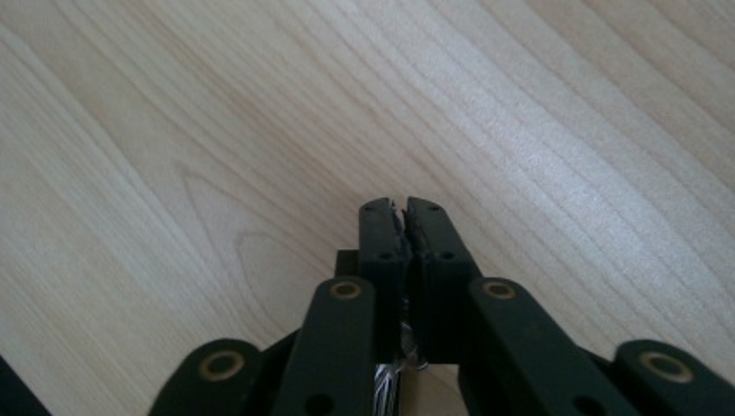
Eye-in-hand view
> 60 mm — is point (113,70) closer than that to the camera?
no
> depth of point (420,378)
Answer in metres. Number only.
0.117
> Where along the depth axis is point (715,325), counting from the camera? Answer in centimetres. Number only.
10.5
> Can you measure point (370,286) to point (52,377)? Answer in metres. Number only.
0.137
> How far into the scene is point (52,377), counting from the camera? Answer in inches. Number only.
5.3
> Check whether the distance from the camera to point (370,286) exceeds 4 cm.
yes
